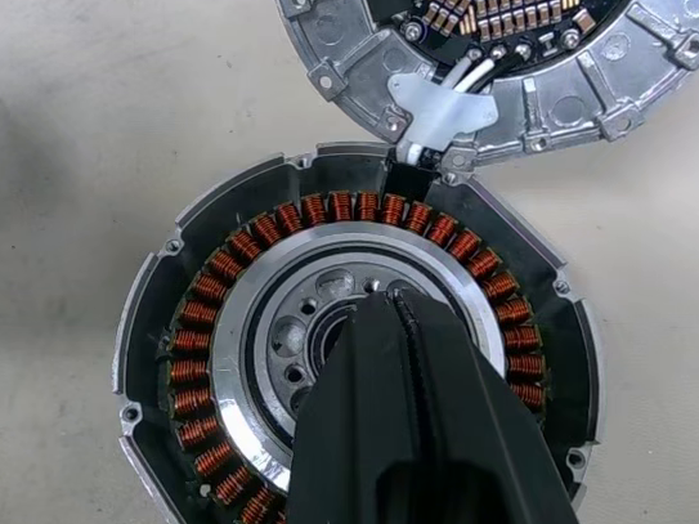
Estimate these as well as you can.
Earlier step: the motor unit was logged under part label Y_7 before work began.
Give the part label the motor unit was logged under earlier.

Y_7

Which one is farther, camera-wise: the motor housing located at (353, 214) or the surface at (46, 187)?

The surface at (46, 187)

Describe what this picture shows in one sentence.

An opened electric motor with a ring of copper coils lies on a pale surface beside a metal cover holding a circuit board, with a black gripper reaching over the motor's center.

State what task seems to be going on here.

Assembling or disassembling an electric motor

